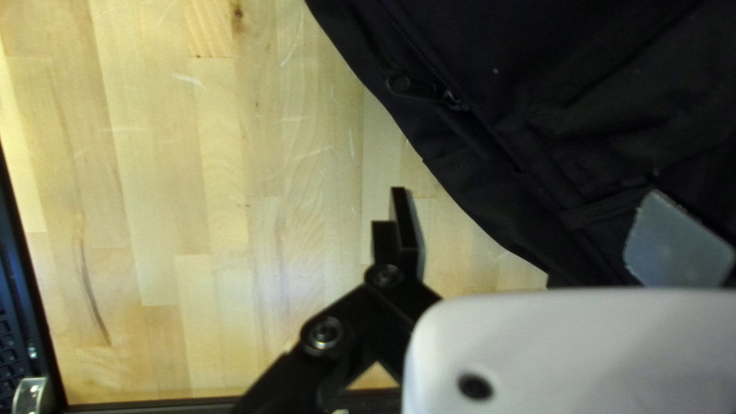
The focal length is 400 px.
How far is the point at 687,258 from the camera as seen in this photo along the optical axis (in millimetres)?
128

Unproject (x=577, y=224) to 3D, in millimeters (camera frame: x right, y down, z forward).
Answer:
(131, 14, 241)

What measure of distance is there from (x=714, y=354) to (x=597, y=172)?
0.178 meters

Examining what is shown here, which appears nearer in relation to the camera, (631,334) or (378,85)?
(631,334)

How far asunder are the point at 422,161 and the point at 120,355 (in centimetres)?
29.0

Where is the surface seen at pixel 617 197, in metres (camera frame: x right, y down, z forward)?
(0.147, -0.002, 0.229)

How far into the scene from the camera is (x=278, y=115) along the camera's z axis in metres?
0.280

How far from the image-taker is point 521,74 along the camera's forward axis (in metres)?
0.205

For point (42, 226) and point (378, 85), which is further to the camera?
point (42, 226)

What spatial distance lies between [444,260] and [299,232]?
0.117 m

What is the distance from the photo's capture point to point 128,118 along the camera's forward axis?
273 mm

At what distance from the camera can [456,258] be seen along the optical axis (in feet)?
1.064

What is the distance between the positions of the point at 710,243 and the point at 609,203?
118 millimetres

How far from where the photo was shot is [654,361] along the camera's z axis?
0.224ft

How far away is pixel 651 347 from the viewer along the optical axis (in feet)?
0.235

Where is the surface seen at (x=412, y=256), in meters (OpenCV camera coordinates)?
(0.016, 0.017, 0.120)

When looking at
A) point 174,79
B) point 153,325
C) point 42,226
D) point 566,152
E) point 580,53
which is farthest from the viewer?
point 153,325

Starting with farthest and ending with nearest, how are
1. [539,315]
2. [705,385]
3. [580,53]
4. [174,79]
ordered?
[174,79]
[580,53]
[539,315]
[705,385]

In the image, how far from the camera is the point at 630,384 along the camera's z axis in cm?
6.4

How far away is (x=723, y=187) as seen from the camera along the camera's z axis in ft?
0.769

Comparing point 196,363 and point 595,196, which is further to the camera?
point 196,363

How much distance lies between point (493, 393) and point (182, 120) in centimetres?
26.9

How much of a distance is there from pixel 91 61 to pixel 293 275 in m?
0.201
